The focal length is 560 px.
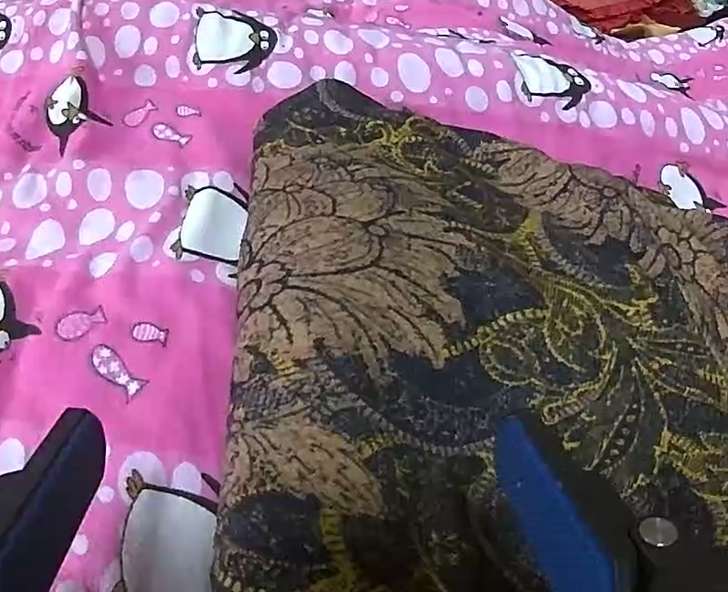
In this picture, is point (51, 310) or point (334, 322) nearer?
point (334, 322)

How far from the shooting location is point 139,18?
0.29 m

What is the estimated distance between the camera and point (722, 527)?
5.67 inches

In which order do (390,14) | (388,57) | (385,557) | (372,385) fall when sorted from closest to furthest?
(385,557), (372,385), (388,57), (390,14)

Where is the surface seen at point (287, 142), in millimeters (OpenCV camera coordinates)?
(-33, -67, 237)

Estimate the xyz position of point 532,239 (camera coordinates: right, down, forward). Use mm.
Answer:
(67, -21, 214)

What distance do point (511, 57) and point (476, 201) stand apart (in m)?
0.13

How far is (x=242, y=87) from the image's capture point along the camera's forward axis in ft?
0.93

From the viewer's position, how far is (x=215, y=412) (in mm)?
178

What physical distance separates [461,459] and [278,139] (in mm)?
159

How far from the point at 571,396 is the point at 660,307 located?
0.189 feet

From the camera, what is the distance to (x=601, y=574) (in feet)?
0.23

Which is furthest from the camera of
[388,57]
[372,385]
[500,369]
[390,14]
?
[390,14]

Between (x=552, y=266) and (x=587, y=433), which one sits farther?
(x=552, y=266)

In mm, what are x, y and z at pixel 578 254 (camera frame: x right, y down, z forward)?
(84, -15, 208)

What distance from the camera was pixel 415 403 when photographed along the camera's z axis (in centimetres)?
15.9

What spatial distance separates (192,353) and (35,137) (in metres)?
0.16

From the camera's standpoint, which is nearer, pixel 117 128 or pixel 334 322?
pixel 334 322

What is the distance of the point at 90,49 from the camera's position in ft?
0.91

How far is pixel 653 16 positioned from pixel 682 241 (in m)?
0.63

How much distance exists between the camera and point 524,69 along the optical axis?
0.988 feet

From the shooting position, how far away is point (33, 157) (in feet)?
0.79

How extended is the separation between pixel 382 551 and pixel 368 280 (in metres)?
0.08
